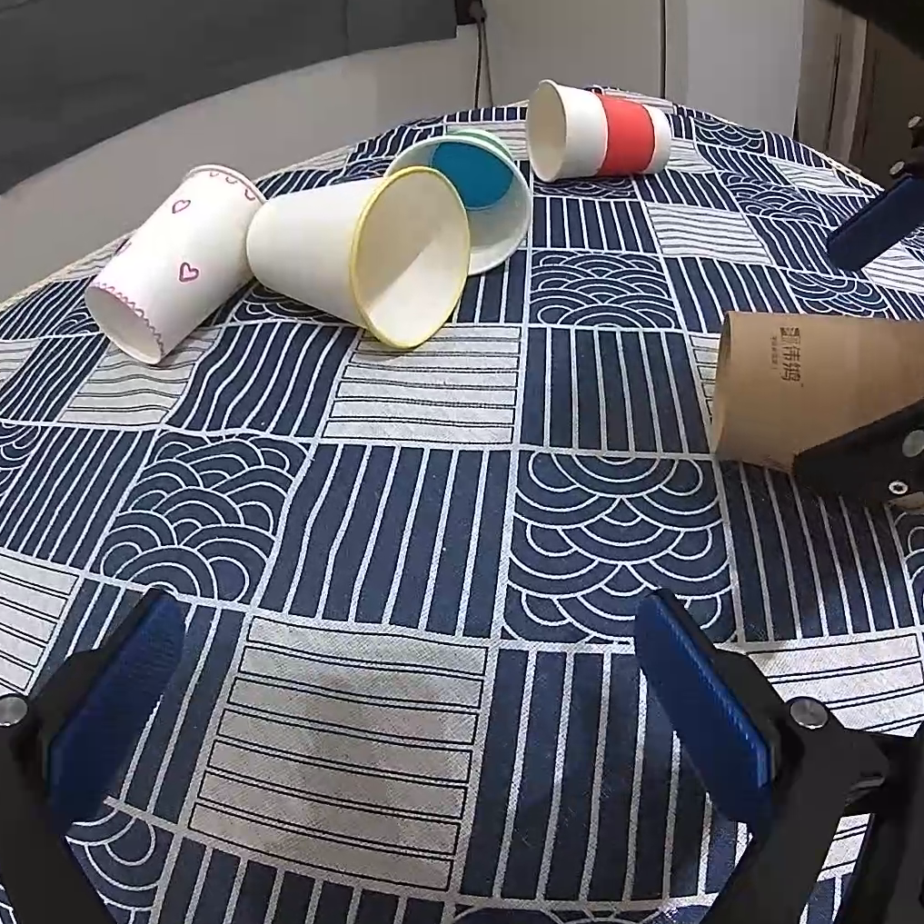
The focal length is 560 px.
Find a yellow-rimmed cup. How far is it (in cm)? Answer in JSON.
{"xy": [374, 253], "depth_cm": 22.7}
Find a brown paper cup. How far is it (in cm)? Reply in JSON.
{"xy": [794, 381], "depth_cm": 13.9}
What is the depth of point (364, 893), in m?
0.105
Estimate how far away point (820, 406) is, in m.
0.134
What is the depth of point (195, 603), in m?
0.169
